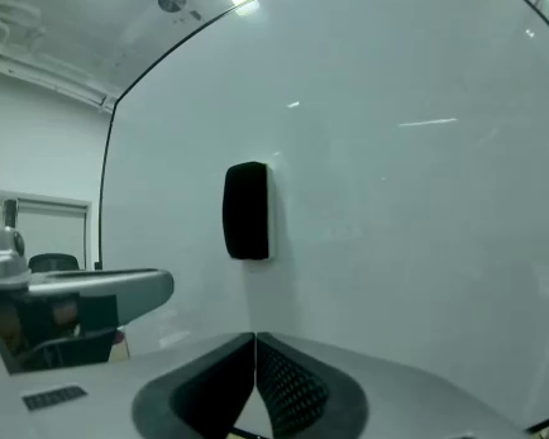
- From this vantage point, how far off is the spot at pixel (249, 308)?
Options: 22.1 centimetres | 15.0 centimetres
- 22.1 centimetres
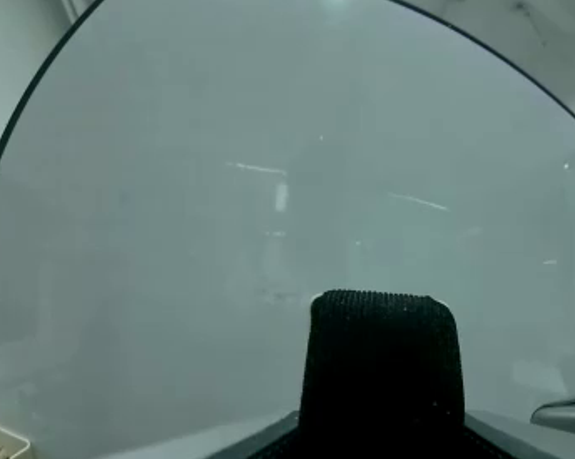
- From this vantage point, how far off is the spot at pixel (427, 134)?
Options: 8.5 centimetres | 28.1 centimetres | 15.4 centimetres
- 28.1 centimetres
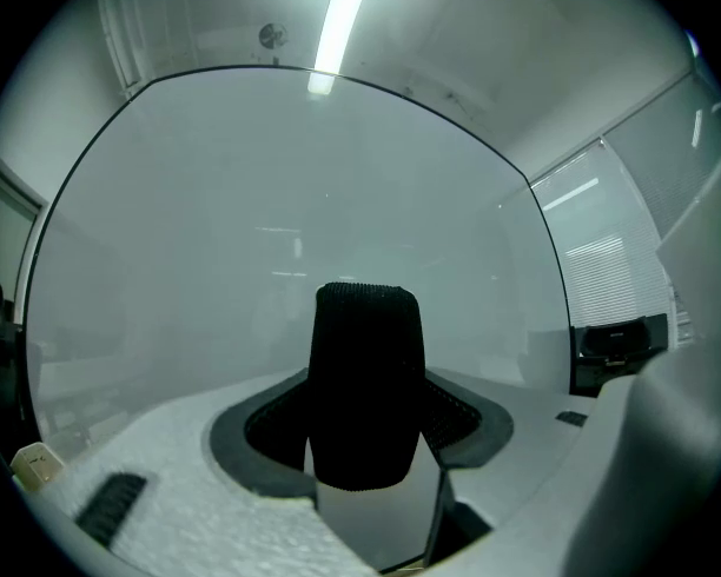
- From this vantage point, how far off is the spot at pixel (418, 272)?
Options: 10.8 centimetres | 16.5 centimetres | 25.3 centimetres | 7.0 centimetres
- 16.5 centimetres
